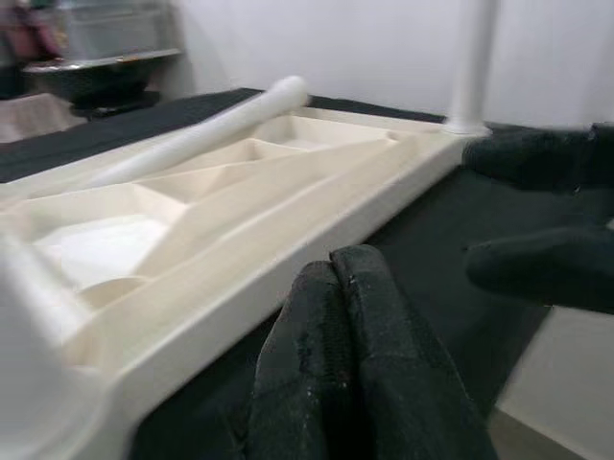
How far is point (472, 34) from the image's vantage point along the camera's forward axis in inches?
17.03

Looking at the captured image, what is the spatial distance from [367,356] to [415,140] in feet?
1.392

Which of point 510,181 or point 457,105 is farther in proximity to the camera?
point 457,105

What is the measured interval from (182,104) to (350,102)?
0.379 metres

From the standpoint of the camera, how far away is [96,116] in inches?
44.74

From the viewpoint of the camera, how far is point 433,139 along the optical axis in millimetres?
462

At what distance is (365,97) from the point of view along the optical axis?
0.796 m

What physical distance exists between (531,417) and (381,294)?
984 millimetres

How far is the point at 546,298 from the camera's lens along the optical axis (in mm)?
132

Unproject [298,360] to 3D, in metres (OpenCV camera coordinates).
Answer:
(-0.002, 0.020, 0.061)

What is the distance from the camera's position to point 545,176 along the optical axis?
17.7 centimetres

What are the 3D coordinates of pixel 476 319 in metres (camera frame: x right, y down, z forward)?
(0.112, 0.060, 0.262)

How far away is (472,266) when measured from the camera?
0.148m

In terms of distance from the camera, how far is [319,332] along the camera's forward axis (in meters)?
0.065

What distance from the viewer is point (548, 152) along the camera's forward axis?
17.4cm

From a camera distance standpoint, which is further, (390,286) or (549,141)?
(549,141)

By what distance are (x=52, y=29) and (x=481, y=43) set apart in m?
1.170

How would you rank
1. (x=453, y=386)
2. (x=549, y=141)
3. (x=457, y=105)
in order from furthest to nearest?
(x=457, y=105), (x=549, y=141), (x=453, y=386)

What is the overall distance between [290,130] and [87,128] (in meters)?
0.521

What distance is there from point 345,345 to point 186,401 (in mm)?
184

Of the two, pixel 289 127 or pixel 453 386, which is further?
pixel 289 127

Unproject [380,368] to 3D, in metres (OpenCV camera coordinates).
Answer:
(0.010, 0.021, 0.058)

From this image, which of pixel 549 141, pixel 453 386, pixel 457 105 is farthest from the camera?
pixel 457 105
